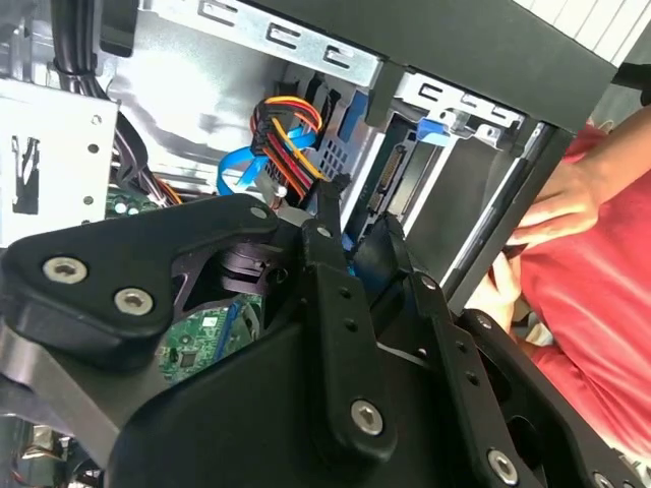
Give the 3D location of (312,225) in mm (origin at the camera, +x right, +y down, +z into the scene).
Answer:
(-3, -5, 119)

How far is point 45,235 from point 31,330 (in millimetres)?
18

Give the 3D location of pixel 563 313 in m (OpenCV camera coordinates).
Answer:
(0.416, 0.124, 0.695)

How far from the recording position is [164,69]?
27.4 centimetres

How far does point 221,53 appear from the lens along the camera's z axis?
0.927 ft

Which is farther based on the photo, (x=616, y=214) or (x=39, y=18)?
(x=616, y=214)

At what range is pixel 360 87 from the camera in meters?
0.218

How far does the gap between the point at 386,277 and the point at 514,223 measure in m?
0.146

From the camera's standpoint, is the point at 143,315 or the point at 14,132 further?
the point at 14,132

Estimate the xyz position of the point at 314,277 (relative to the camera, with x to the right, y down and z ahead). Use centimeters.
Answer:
(-0.2, 0.8, 9.2)

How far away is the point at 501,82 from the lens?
0.581 feet

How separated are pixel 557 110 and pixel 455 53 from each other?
3.05 inches

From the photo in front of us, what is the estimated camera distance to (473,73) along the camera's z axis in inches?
6.63

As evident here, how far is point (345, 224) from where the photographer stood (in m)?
0.220

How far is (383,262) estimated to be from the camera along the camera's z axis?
0.134 meters

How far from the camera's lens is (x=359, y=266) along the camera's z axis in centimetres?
14.8

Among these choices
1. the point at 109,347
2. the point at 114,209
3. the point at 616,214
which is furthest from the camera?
the point at 616,214

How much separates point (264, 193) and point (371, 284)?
0.580ft

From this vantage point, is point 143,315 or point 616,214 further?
point 616,214

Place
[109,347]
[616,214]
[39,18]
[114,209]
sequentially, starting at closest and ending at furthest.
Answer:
[109,347] → [39,18] → [114,209] → [616,214]

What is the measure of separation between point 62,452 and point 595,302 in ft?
2.427

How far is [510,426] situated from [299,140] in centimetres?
18.1

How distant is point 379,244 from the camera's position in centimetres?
14.3
